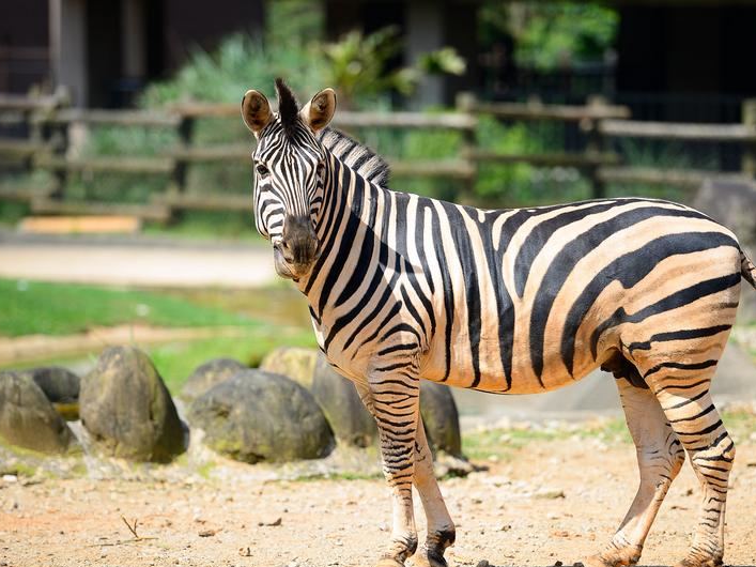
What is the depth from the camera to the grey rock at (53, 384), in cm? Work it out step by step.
Edge pixels: (32, 378), (80, 378)
Actual span parallel to the image plane ≈ 32.7 cm
Span in pixels = 80 - 32 = 48 px
Focal length ≈ 2480 px
Distance = focal length × actual span / span in pixels = 2480 × 32.7 / 48 = 1689.5 cm
